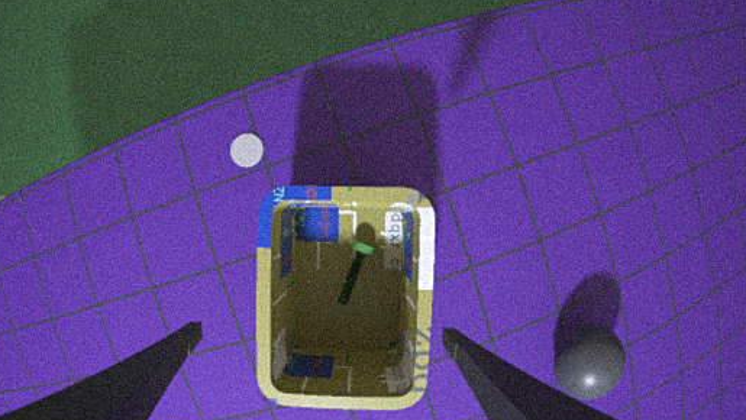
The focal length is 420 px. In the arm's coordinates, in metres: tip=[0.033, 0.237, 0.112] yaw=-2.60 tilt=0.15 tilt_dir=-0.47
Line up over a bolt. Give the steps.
Bolt: at (354, 270)
Going straight down, the gripper lands at: (337, 287)
Gap right in the picture ~ 0.010 m
Gap up in the picture ~ 0.014 m
Picture right, in the arm's axes = (cos(yaw), sin(yaw)) = (cos(-2.60), sin(-2.60)) = (-0.857, -0.516)
Picture up, in the arm's axes = (-sin(yaw), cos(yaw)) = (0.516, -0.857)
Move = gap right * picture right + gap up * picture up = 0.010 * (-0.857, -0.516) + 0.014 * (0.516, -0.857) = (-0.001, -0.017) m
Target = tip + move = (0.033, 0.237) + (-0.001, -0.017) = (0.032, 0.220) m
Length of the move = sqrt((-0.001)**2 + (-0.017)**2) = 0.017 m
Lined up before moving (within 0.02 m)? 0.017 < 0.02, so yes
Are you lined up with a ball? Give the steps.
Ball: at (588, 362)
Going straight down, the gripper lands at: (337, 287)
Gap right in the picture ~ 0.174 m
Gap up in the picture ~ -0.047 m
Picture right, in the arm's axes = (cos(yaw), sin(yaw)) = (cos(-2.60), sin(-2.60)) = (-0.857, -0.516)
Picture up, in the arm's axes = (-sin(yaw), cos(yaw)) = (0.516, -0.857)
Move = gap right * picture right + gap up * picture up = 0.174 * (-0.857, -0.516) + (-0.047) * (0.516, -0.857) = (-0.173, -0.050) m
Target = tip + move = (0.033, 0.237) + (-0.173, -0.050) = (-0.140, 0.187) m
Length of the move = sqrt((-0.173)**2 + (-0.050)**2) = 0.180 m
Lined up (within 0.02 m)? 0.180 >= 0.02, so no
